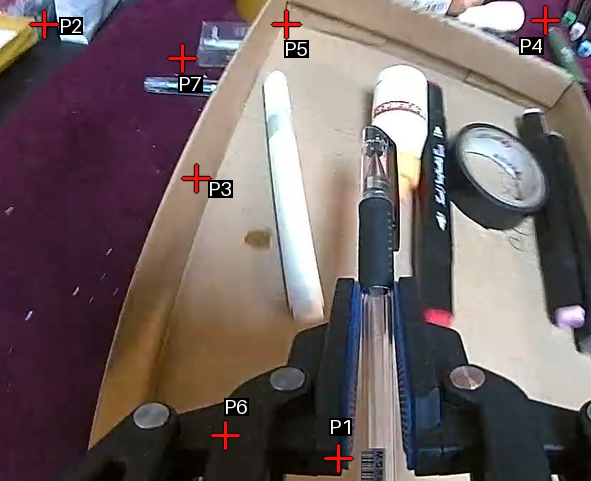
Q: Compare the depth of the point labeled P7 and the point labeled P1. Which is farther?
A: The point labeled P7.
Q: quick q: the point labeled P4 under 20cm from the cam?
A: No.
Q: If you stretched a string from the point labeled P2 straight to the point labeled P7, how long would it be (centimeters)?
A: About 68.1cm.
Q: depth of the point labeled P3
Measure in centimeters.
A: About 16.8cm.
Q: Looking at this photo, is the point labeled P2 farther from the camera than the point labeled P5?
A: Yes.
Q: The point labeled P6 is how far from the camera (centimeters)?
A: About 6.7cm.
